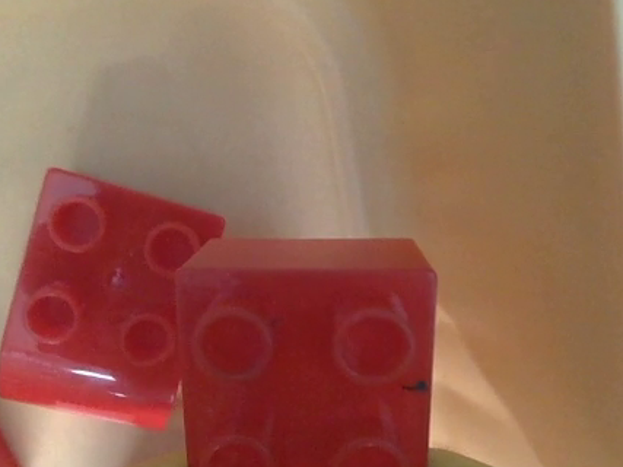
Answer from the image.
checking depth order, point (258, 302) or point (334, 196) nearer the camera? point (258, 302)
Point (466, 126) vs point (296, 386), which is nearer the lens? point (296, 386)
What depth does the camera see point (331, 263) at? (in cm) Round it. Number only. 7
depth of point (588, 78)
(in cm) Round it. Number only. 8
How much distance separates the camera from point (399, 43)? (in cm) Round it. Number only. 11
